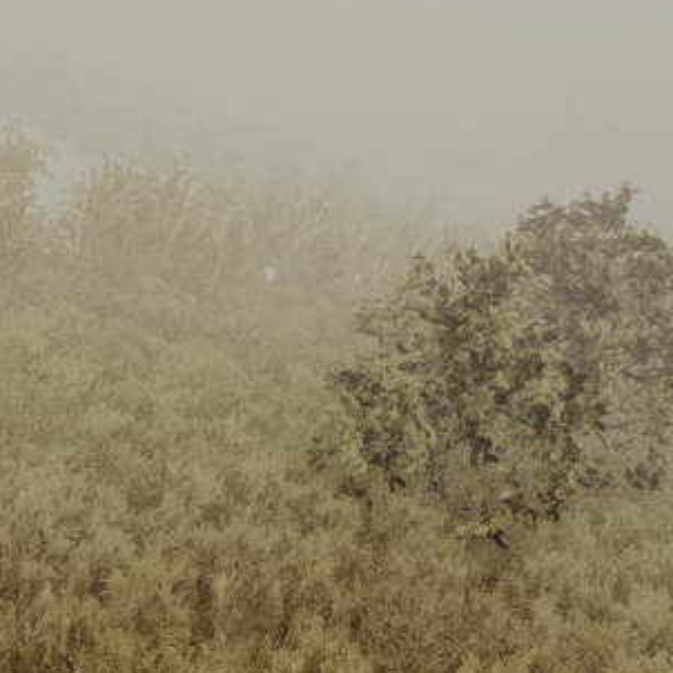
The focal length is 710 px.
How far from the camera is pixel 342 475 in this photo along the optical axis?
801 centimetres

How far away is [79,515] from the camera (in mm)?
5947

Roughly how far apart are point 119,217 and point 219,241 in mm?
1644

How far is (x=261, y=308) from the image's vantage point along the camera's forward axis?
11.2 meters

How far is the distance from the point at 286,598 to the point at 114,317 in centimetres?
493

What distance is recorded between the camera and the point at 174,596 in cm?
518

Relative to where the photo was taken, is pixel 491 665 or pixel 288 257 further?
pixel 288 257

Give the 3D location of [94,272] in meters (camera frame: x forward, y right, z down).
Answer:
(11.20, -3.36, -1.00)

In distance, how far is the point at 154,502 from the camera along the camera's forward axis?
6.69 metres

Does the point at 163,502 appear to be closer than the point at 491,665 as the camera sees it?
No

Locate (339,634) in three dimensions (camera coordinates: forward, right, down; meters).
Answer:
(5.27, 0.09, 2.02)

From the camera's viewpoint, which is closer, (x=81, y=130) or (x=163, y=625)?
(x=163, y=625)

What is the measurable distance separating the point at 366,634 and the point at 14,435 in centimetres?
341

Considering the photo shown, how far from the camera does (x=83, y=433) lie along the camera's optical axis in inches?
271

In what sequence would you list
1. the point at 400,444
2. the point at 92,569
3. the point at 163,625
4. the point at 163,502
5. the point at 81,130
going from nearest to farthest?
the point at 163,625 → the point at 92,569 → the point at 163,502 → the point at 400,444 → the point at 81,130

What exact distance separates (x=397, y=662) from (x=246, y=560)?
4.21 ft

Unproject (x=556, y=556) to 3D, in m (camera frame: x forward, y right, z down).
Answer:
(6.23, 1.96, 1.91)

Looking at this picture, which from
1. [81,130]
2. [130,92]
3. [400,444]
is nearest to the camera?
[400,444]

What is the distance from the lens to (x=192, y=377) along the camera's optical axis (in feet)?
27.9

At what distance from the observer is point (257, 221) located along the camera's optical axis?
48.5ft

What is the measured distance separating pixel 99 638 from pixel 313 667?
1.55 meters

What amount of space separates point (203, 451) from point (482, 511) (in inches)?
108
